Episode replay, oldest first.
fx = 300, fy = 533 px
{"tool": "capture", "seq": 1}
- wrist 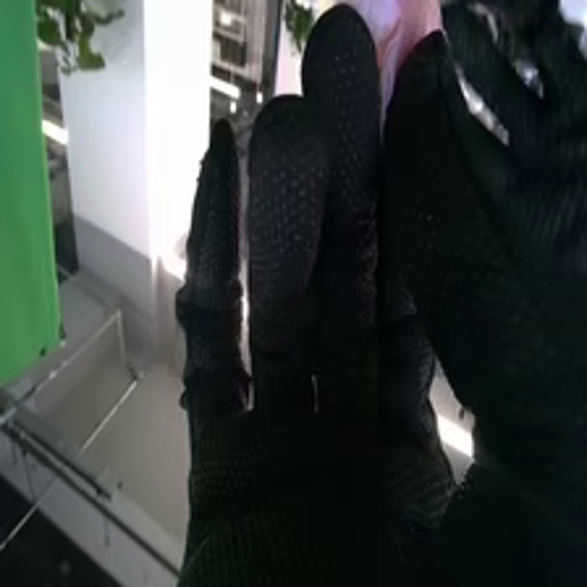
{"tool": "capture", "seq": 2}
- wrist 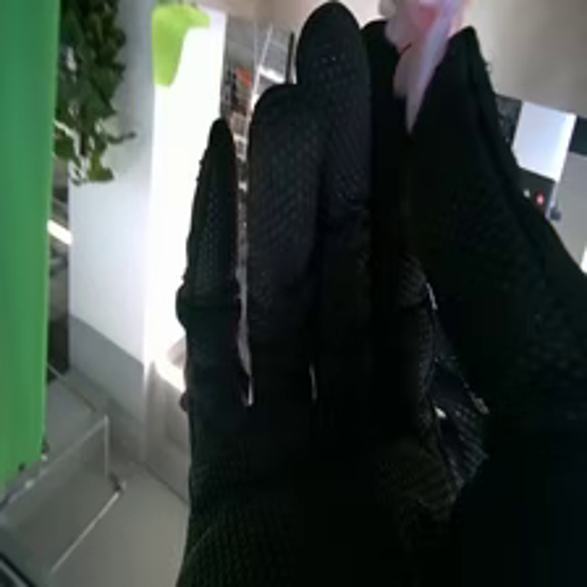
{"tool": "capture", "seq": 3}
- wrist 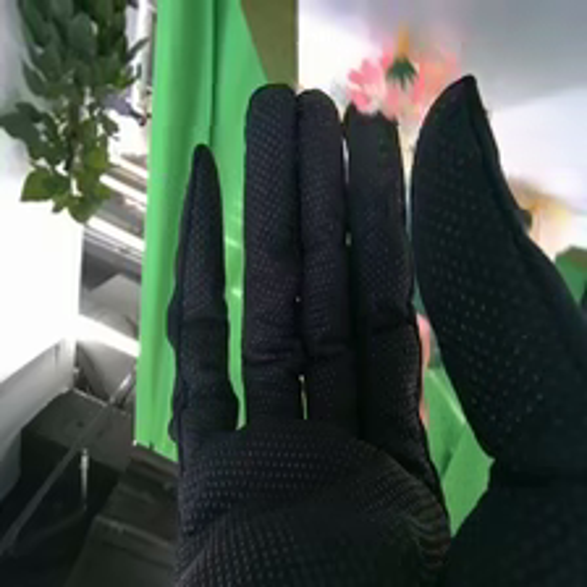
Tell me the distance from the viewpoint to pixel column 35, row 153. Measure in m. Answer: 2.42
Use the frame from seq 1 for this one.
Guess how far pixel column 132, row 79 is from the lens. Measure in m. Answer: 3.04
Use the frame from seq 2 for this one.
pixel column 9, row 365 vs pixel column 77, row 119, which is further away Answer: pixel column 77, row 119
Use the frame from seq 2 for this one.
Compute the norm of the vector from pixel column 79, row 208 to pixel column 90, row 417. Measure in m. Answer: 1.41
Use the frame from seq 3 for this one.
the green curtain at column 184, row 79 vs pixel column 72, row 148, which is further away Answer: pixel column 72, row 148
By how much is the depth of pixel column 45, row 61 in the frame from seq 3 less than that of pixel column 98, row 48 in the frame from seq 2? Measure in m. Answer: 0.55
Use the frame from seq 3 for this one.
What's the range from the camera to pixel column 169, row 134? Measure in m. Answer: 1.14
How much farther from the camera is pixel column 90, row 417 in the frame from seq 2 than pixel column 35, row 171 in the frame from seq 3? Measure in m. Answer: 1.07
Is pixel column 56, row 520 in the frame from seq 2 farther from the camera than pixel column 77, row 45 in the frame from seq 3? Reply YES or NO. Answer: YES.
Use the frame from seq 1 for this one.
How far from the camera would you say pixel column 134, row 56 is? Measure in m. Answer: 2.97
